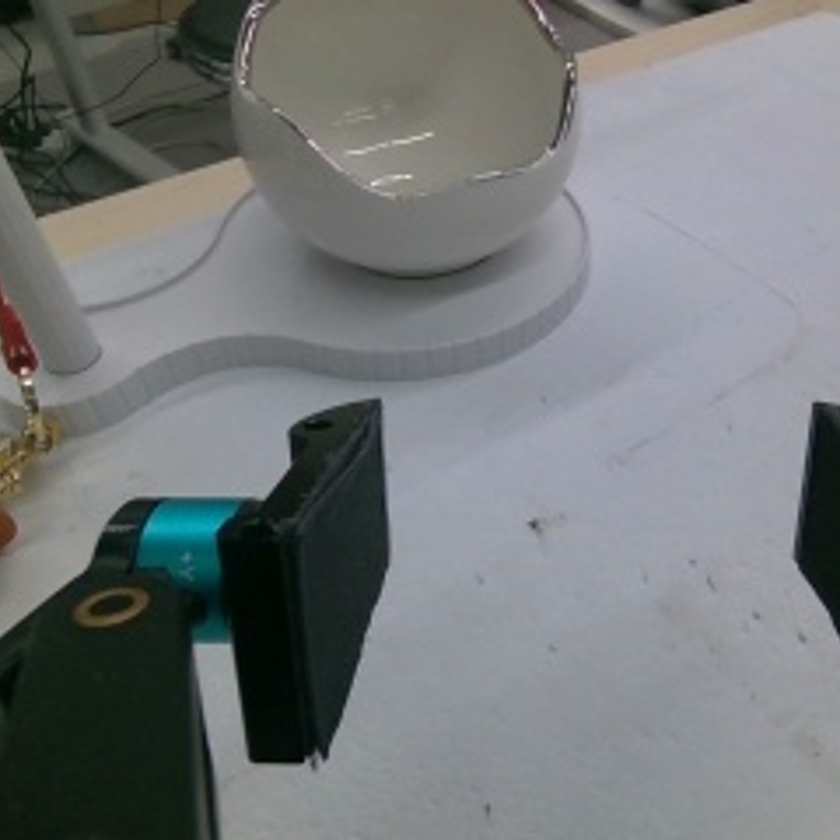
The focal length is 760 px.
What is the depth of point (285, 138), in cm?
26.1
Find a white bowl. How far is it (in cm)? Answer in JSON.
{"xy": [404, 96], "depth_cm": 34.6}
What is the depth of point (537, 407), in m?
0.29
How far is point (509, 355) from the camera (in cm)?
30.6
